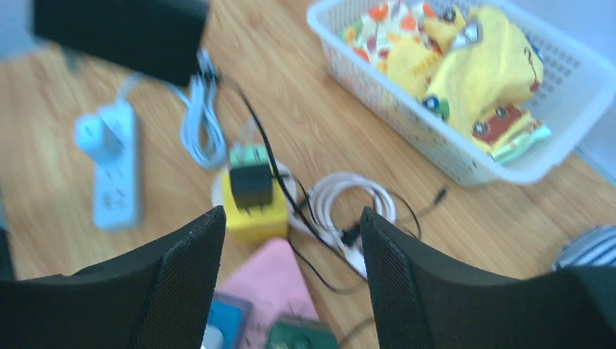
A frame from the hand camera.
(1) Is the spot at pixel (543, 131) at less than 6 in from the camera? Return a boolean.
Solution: false
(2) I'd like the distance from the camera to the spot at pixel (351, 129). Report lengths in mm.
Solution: about 460 mm
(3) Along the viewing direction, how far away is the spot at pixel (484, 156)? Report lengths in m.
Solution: about 0.321 m
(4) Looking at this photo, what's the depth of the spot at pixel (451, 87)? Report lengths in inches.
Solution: about 14.1 in
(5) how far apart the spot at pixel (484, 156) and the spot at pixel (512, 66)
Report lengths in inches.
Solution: about 5.9 in
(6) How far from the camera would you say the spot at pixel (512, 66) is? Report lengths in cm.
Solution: about 38.5 cm
